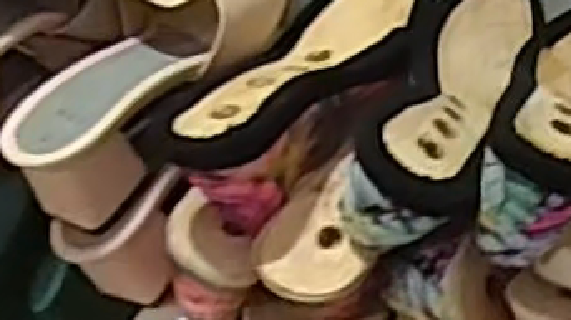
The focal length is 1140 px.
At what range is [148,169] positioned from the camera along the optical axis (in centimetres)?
64.7

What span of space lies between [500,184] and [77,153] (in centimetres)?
23.1

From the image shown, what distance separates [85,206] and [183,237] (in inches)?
2.47

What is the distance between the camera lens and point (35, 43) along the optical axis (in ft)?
2.26

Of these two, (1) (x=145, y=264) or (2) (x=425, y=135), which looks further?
(1) (x=145, y=264)

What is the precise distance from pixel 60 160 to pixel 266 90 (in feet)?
0.36

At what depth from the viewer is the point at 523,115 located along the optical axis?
19.91 inches

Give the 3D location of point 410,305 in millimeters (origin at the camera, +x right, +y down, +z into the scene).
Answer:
(67, 78, 612)

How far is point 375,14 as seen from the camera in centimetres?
69.4

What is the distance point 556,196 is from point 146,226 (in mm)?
250

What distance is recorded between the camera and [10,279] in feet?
2.24

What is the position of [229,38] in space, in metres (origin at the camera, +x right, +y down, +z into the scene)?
(-0.031, -0.069, 0.654)

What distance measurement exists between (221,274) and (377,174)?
12.4 cm

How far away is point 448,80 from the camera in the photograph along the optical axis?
0.64 m

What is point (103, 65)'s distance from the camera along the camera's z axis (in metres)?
0.66

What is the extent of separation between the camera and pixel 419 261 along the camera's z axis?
0.60 m

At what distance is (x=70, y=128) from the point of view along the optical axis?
62.9 cm

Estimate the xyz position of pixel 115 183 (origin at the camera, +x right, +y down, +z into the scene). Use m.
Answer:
(-0.092, 0.012, 0.642)

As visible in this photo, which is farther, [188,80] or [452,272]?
[188,80]

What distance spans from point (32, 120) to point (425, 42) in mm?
221
